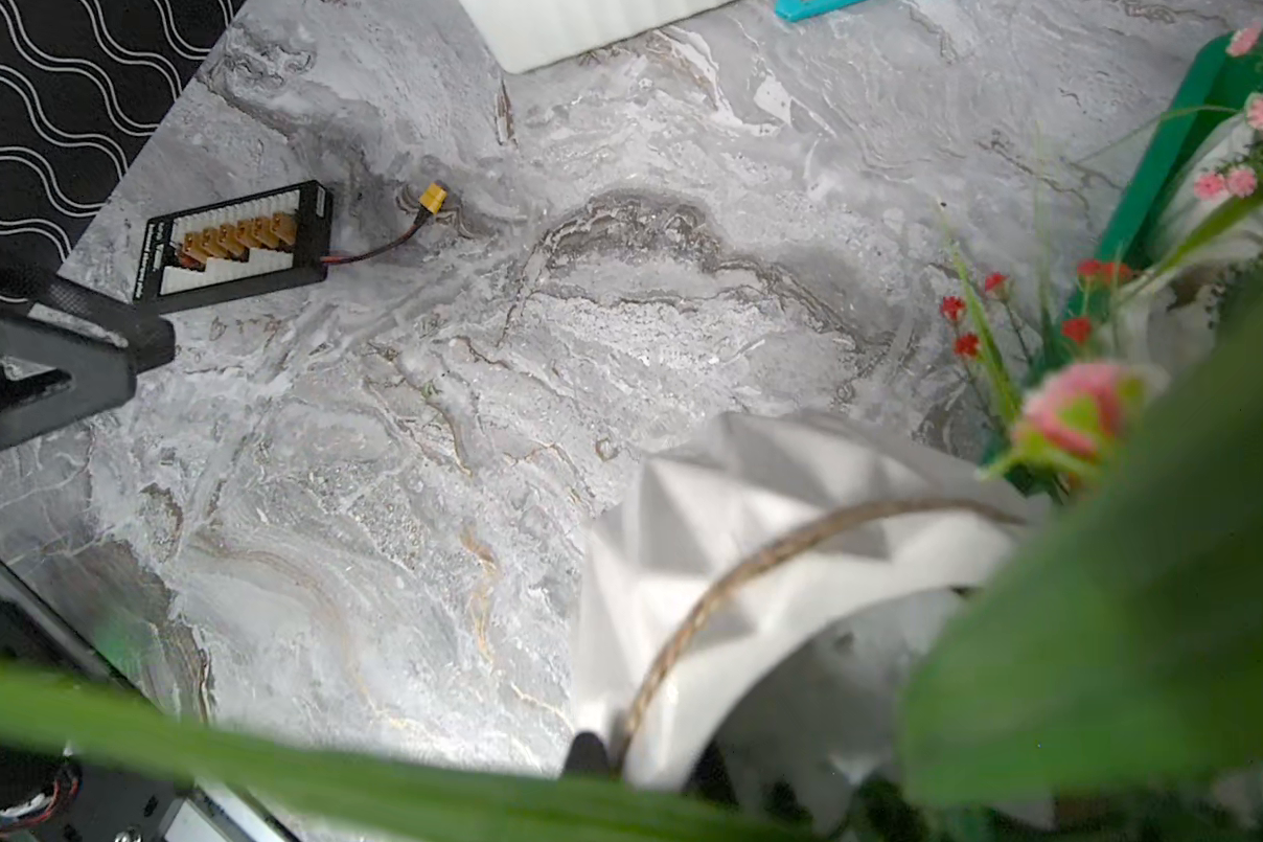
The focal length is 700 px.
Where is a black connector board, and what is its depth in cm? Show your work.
Position in the image: (247, 246)
Endpoints: (138, 269), (329, 228)
Size in the image = √((329 − 138)² + (269 − 228)²) = 195 px
Physical size ≈ 14.3 cm
Distance from the camera = focal length × physical size / size in the image = 700 × 14.3 / 195 = 51.3 cm
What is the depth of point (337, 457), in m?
0.43
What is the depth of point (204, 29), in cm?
60.9
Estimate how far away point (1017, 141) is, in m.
0.41
